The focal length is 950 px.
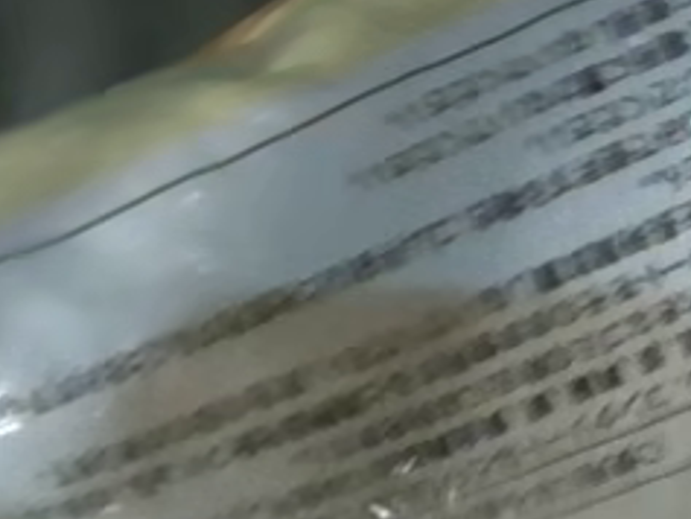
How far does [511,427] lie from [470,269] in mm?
16

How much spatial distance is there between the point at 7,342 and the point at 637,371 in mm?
63

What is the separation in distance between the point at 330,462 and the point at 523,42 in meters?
0.045

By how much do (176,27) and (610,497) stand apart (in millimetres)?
67

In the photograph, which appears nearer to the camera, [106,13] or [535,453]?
[535,453]

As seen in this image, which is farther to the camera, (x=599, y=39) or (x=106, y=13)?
(x=106, y=13)

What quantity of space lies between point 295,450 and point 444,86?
3.9 cm

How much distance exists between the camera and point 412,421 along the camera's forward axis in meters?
0.093

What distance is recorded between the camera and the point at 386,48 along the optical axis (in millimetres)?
96

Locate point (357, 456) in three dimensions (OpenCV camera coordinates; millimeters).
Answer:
(1, 19, 95)

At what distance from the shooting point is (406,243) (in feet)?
0.309

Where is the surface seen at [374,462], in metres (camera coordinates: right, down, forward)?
(0.003, 0.020, 0.094)

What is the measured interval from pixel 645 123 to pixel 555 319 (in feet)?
0.069

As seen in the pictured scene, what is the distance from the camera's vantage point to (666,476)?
0.281 ft

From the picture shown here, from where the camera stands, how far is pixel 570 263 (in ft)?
0.296

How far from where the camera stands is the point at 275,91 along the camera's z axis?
0.099 metres

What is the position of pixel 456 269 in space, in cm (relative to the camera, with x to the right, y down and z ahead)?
(1.1, 0.1, 9.3)

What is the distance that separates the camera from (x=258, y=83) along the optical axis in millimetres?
100

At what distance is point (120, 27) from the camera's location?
11.1cm

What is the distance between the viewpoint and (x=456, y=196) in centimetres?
9.3
